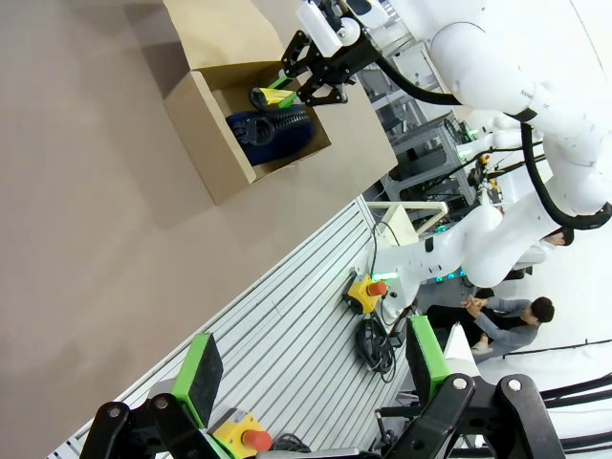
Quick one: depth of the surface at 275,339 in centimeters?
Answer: 69.9
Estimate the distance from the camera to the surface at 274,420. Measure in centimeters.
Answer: 63.9
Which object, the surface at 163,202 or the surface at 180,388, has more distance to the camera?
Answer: surface at 163,202
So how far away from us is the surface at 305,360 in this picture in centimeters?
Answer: 74.6
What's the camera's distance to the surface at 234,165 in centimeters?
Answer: 45.6
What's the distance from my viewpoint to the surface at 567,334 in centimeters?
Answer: 219.1
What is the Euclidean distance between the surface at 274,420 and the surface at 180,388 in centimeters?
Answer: 63.3
